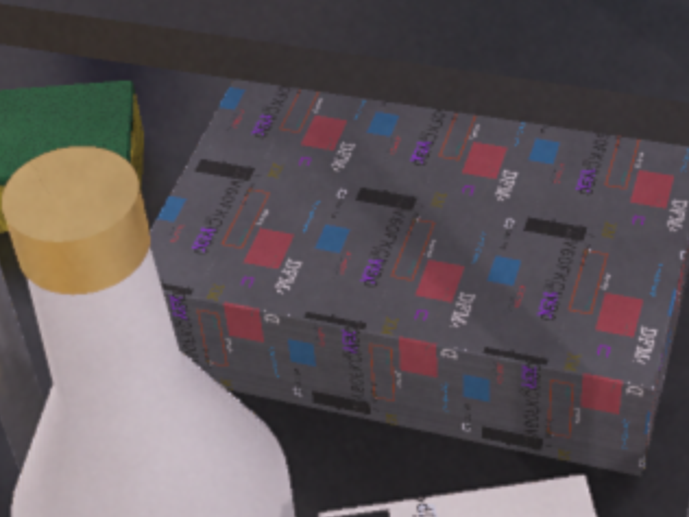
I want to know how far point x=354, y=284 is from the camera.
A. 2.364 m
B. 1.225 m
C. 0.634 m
C

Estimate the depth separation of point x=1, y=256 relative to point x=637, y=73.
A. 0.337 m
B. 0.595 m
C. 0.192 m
A

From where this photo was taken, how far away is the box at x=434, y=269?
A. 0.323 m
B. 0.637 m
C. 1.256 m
B

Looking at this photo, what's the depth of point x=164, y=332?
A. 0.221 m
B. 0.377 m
B

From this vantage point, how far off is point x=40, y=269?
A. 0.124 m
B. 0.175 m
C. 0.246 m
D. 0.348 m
D

